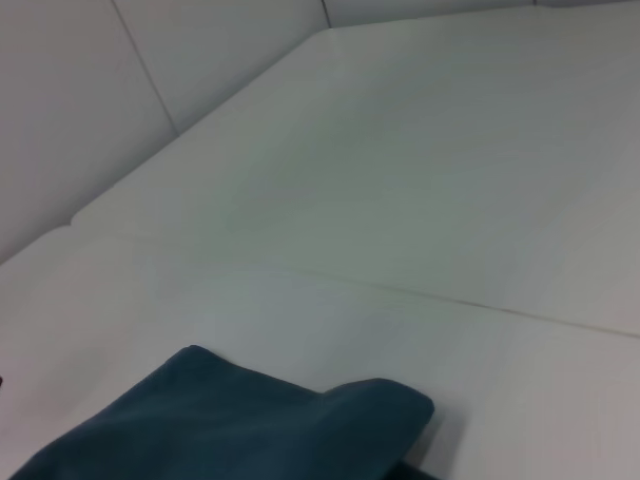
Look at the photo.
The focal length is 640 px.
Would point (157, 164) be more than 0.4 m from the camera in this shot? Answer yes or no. Yes.
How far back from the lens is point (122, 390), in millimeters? 493 mm.
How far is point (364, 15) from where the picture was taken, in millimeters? 1080 mm.
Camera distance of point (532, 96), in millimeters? 684 mm.
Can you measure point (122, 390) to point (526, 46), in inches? 24.3 in.
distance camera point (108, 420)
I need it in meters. 0.458 m.
